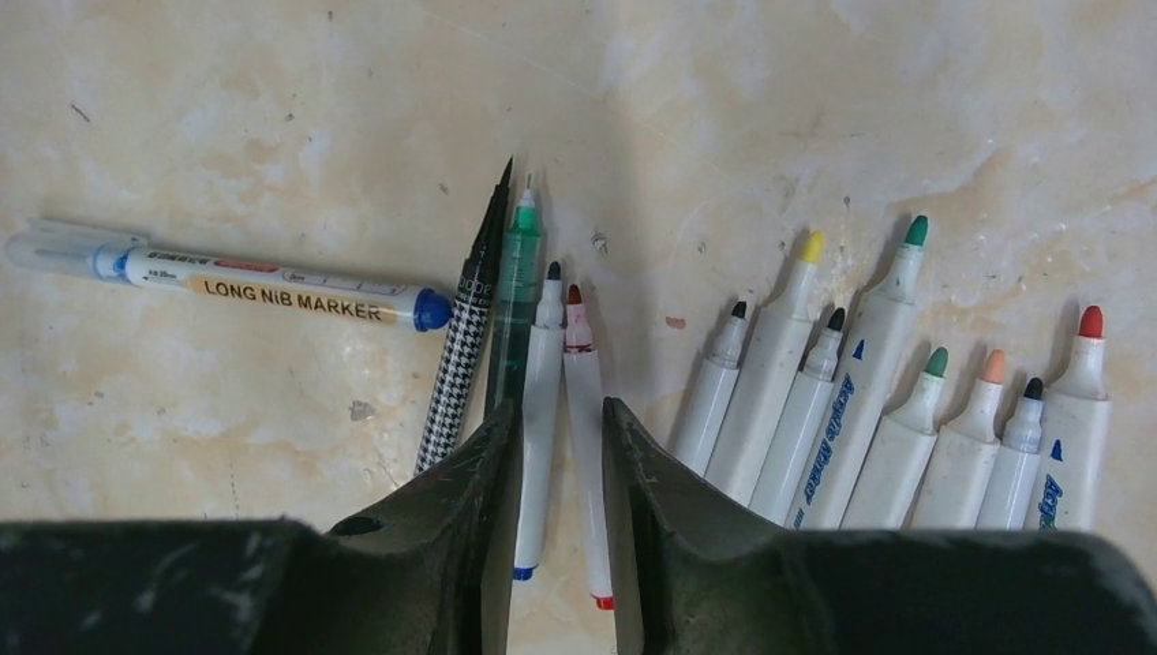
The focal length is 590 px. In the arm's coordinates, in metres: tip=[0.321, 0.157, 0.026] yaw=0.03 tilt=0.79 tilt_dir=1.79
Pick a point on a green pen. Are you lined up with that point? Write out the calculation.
Green pen: at (520, 244)
Spot straight below the gripper: (567, 407)
Gap right in the picture ≈ -0.012 m
Gap up in the picture ≈ 0.041 m
Picture right, in the arm's axes = (cos(yaw), sin(yaw)) = (cos(0.03), sin(0.03)) = (1.000, 0.030)
Picture up, in the arm's axes = (-sin(yaw), cos(yaw)) = (-0.030, 1.000)
Move = gap right · picture right + gap up · picture up = -0.012 · (1.000, 0.030) + 0.041 · (-0.030, 1.000) = (-0.013, 0.041) m
Target = tip + move = (0.321, 0.157) + (-0.013, 0.041) = (0.308, 0.198) m
Length of the move = √((-0.013)² + 0.041²) = 0.043 m
Lined up (within 0.02 m)? 0.043 ≥ 0.02, so no
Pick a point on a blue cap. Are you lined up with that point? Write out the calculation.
Blue cap: at (431, 306)
Spot straight below the gripper: (567, 407)
Gap right in the picture ≈ -0.034 m
Gap up in the picture ≈ 0.026 m
Picture right, in the arm's axes = (cos(yaw), sin(yaw)) = (cos(0.03), sin(0.03)) = (1.000, 0.030)
Picture up, in the arm's axes = (-sin(yaw), cos(yaw)) = (-0.030, 1.000)
Move = gap right · picture right + gap up · picture up = -0.034 · (1.000, 0.030) + 0.026 · (-0.030, 1.000) = (-0.035, 0.025) m
Target = tip + move = (0.321, 0.157) + (-0.035, 0.025) = (0.286, 0.182) m
Length of the move = √((-0.035)² + 0.025²) = 0.043 m
Lined up (within 0.02 m)? 0.043 ≥ 0.02, so no
